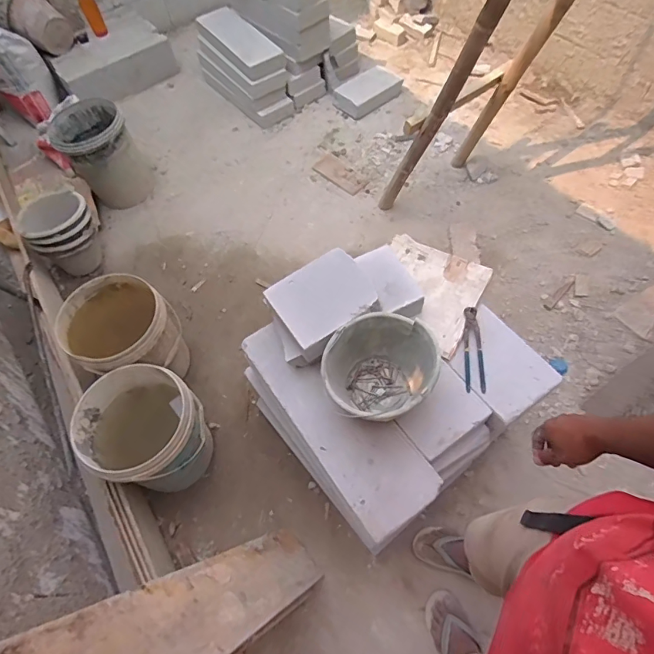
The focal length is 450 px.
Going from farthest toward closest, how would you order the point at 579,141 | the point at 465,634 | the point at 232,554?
the point at 579,141, the point at 465,634, the point at 232,554

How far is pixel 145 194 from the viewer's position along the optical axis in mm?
2114

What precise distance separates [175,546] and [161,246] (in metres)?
1.175

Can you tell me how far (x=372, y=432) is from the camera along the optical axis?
3.469 feet

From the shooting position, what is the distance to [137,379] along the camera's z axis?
1.286m

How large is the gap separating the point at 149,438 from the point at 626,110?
249.4 centimetres

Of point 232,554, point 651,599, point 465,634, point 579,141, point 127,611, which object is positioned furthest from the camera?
point 579,141

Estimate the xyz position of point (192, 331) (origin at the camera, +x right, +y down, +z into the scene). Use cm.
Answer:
(-51.9, 1.7, 172.2)

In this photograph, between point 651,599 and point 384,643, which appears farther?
point 384,643

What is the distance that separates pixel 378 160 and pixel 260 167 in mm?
571

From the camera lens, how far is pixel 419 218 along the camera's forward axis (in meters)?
1.934

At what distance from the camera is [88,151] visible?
182.9 centimetres

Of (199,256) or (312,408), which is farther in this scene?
(199,256)

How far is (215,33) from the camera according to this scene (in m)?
2.252

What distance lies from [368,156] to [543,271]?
3.205 feet

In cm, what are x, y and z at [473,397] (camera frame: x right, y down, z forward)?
(35.2, 17.0, 106.9)

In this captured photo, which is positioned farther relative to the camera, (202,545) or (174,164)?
(174,164)

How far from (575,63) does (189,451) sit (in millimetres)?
2438

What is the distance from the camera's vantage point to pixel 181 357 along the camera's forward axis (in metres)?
1.588

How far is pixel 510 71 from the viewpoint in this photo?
1.628m

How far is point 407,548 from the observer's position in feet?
4.195

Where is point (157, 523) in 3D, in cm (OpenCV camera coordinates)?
(-51.6, 60.0, 135.6)

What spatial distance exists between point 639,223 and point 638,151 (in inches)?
18.50
